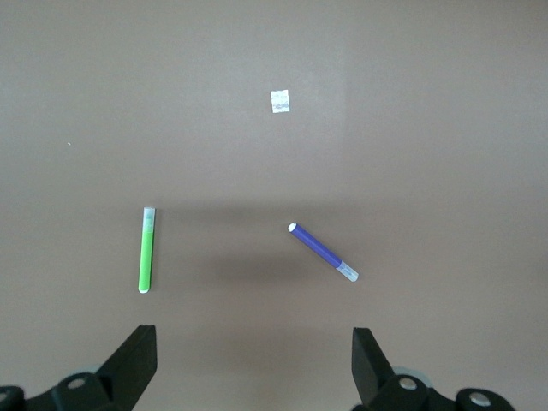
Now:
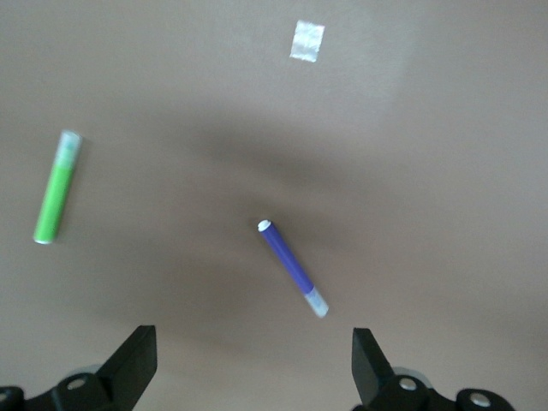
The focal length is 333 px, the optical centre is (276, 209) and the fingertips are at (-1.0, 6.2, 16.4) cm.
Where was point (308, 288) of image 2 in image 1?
[338, 262]
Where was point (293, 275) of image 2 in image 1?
[323, 255]
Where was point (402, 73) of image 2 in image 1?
[345, 98]
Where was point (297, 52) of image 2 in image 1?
[276, 109]
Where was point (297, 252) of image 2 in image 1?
[321, 238]
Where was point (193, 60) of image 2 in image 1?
[213, 135]
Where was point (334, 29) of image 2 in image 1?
[294, 88]
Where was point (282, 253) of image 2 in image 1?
[310, 242]
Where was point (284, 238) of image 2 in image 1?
[309, 231]
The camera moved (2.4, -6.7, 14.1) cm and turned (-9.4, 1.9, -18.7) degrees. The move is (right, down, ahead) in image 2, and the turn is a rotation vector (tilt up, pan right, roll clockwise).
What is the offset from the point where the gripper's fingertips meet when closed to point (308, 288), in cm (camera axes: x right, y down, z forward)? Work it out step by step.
Same point in image 1: (338, 262)
Lens distortion: small
With the camera's turn undone = (338, 262) rotated by (9.4, -1.9, 18.7) degrees = (315, 223)
Disparity in y = 223 − 288 = -65 px
Pixels from centre = 223 − 209 = 14 px
Depth = (focal length × move down − pixels from centre × move ahead) / disparity = (333 × (-6.7) − 14 × 14.1) / (-65) = (-2231.1 − 197.4) / (-65) = -2428.5 / (-65) = 37.4 cm
Right of the camera = (x − centre x) × depth / focal length = (308 − 276) × 37.4 / 333 = 3.6 cm
Down from the camera = (y − centre y) × depth / focal length = (288 − 209) × 37.4 / 333 = 8.9 cm
Offset = (right, down, depth) − fingertips = (3.6, 8.9, 37.4) − (-1.0, 6.2, 16.4) = (4.6, 2.7, 21.0) cm
Between the fingers? no
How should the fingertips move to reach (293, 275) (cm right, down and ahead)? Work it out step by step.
Same point in image 1: (323, 255)
Lens distortion: small
With the camera's turn undone = (323, 255) rotated by (9.4, -1.9, 18.7) degrees = (303, 212)
Disparity in y = 212 − 275 = -63 px
Pixels from centre = 212 − 209 = 3 px
Depth = (focal length × move down − pixels from centre × move ahead) / disparity = (333 × (-6.7) − 3 × 14.1) / (-63) = (-2231.1 − 42.3) / (-63) = -2273.4 / (-63) = 36.1 cm
Right of the camera = (x − centre x) × depth / focal length = (293 − 276) × 36.1 / 333 = 1.8 cm
Down from the camera = (y − centre y) × depth / focal length = (275 − 209) × 36.1 / 333 = 7.2 cm
Offset = (right, down, depth) − fingertips = (1.8, 7.2, 36.1) − (-1.0, 6.2, 16.4) = (2.8, 1.0, 19.7) cm
Between the fingers? no
